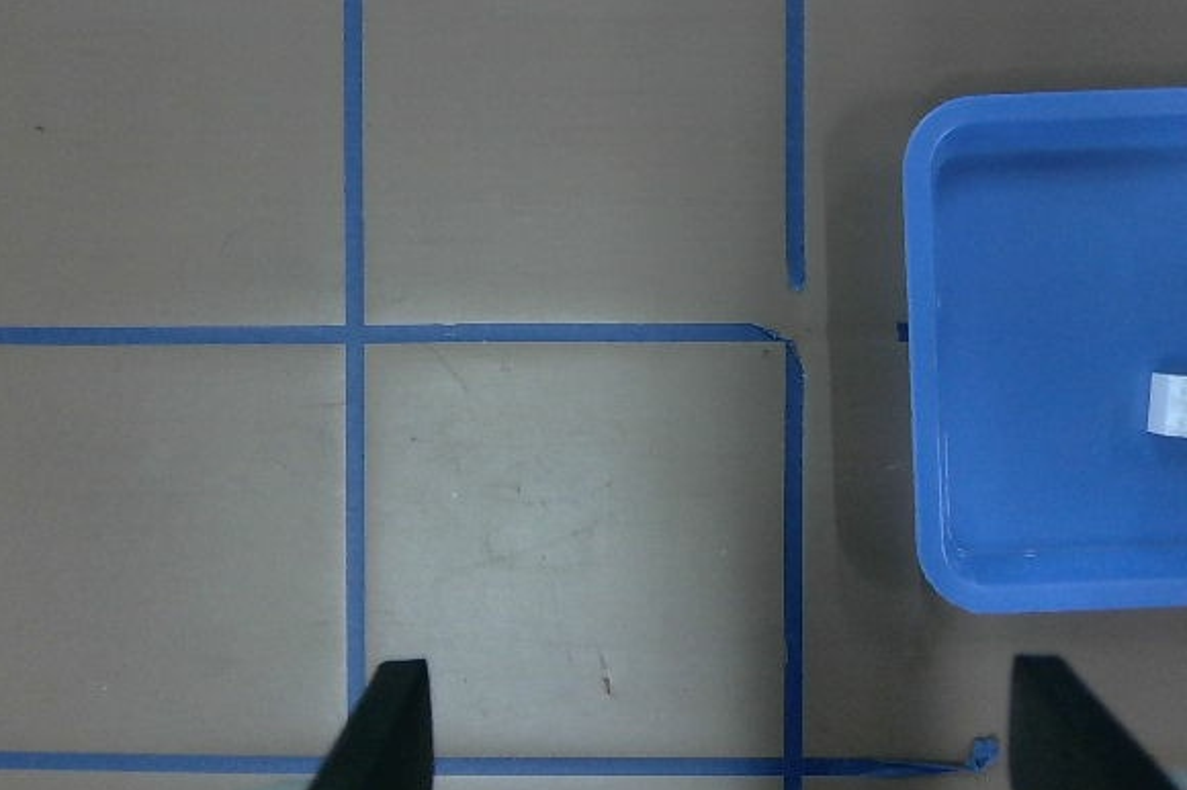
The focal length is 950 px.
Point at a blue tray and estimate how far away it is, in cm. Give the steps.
Location: (1104, 240)
Edges: (1101, 94), (1118, 607)
Span in the image = √((1118 − 1101)² + (607 − 94)²) = 513 px
Physical span ≈ 26.4 cm
Depth = focal length × physical span / span in the image = 950 × 26.4 / 513 = 48.9 cm
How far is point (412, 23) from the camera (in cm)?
52.0
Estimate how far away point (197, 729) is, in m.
0.53
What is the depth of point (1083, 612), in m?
0.52
